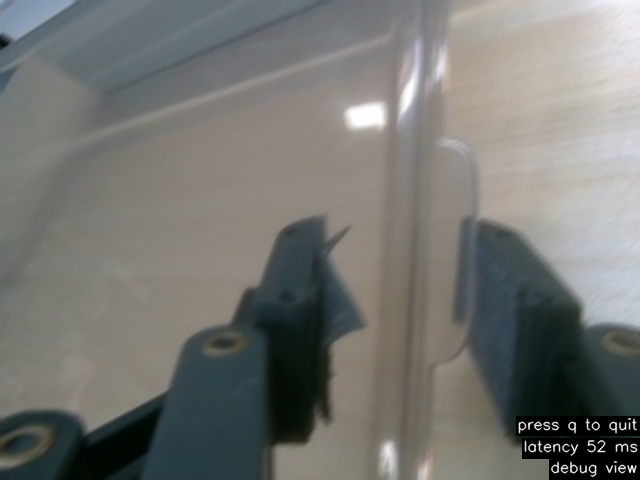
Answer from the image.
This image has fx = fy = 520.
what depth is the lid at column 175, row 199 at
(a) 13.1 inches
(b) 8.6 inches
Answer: b
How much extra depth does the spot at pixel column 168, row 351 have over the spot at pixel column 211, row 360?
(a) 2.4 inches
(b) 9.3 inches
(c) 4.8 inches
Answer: c
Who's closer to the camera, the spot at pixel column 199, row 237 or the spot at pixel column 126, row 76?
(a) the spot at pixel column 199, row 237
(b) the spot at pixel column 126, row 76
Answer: a
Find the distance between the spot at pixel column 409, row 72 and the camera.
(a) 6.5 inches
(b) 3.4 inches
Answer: a
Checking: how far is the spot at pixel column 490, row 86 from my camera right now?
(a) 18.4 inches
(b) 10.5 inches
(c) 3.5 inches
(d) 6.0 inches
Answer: d
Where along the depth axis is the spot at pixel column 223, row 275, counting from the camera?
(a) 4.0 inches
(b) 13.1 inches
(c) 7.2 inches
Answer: c
